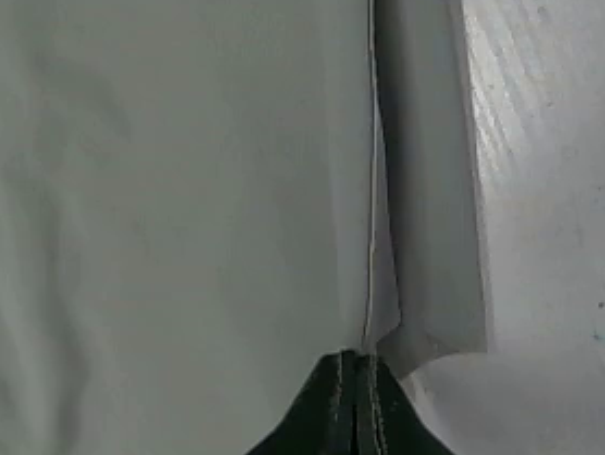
Q1. Would you say the spot at (281, 312) is behind the spot at (588, 192), depth-wise, from the camera's view? Answer yes or no.
A1. yes

Q2. depth of the spot at (166, 360)
Answer in a sentence.
A2. The estimated depth of the spot at (166, 360) from the camera is 7.4in.

Q3. camera-to-spot at (3, 88) minus camera-to-spot at (492, 146)? Answer in a sentence.
A3. The camera's distance to the spot at (3, 88) is greater than its distance to the spot at (492, 146) by 1.5in.

Q4. Looking at this photo, would you say the spot at (601, 138) is nearer to the camera than the spot at (96, 199)? Answer yes or no.
A4. yes

Q5. Using depth, how far is the spot at (3, 88) from the spot at (166, 360)? Answer in a sentence.
A5. A straight line from the spot at (3, 88) to the spot at (166, 360) would be 2.6in long.

Q6. What's the straight distance from the spot at (492, 146) over to the spot at (281, 312)? Answer in a sentence.
A6. The 3D distance between the spot at (492, 146) and the spot at (281, 312) comes to 2.1in.

